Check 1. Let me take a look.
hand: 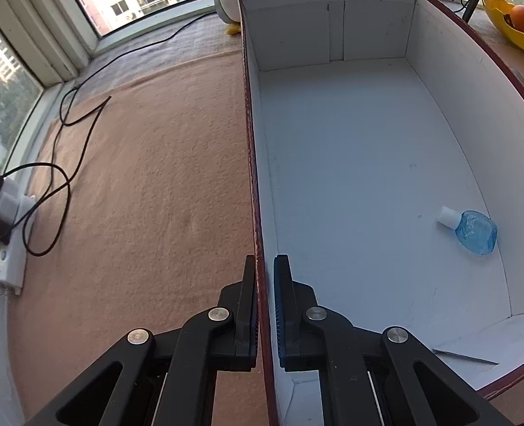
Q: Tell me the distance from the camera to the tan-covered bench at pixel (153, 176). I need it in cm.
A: 23.3cm
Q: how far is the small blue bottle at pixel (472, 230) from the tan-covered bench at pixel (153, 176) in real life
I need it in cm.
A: 27.9cm
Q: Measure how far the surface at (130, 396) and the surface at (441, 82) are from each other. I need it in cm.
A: 30.7cm
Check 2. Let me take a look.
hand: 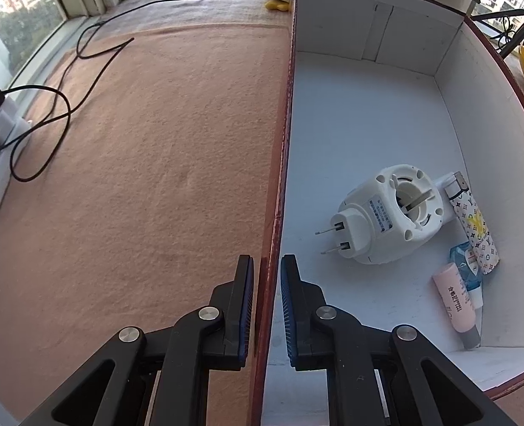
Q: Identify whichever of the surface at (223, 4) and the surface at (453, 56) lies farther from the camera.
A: the surface at (223, 4)
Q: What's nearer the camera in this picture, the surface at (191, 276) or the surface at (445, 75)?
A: the surface at (191, 276)
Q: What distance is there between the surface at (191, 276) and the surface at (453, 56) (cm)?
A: 33.4cm
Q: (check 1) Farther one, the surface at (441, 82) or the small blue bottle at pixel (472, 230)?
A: the surface at (441, 82)
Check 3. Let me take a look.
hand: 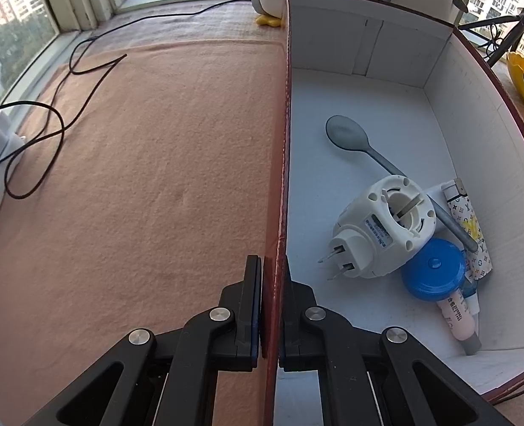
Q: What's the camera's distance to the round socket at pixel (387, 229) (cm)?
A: 13.3cm
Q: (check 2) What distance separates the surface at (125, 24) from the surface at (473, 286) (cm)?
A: 55.1cm
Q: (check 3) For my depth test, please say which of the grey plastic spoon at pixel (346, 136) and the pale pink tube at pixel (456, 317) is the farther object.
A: the grey plastic spoon
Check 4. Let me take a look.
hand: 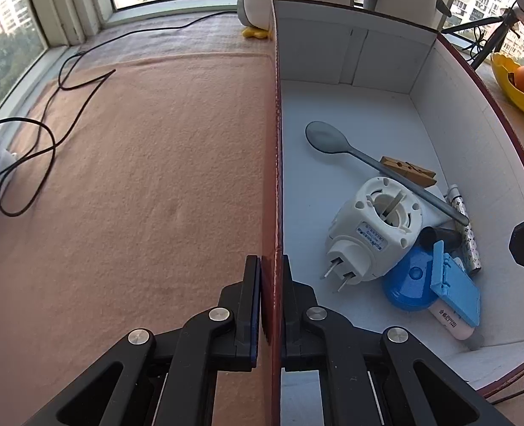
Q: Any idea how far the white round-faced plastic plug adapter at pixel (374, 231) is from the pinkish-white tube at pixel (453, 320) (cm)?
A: 10.7cm
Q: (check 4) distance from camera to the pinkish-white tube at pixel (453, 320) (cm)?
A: 14.5cm
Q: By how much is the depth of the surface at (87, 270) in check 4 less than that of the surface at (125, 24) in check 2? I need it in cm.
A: 12.4cm
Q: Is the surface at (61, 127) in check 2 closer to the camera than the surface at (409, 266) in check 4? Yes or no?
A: no
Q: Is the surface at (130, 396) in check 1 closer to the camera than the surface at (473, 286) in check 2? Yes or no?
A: yes
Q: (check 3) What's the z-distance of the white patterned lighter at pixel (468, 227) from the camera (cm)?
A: 15.2cm
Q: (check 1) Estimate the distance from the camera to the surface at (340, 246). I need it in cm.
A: 17.9cm
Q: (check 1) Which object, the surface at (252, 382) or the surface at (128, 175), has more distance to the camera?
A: the surface at (128, 175)
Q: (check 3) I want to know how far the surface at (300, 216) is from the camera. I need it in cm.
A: 19.2cm
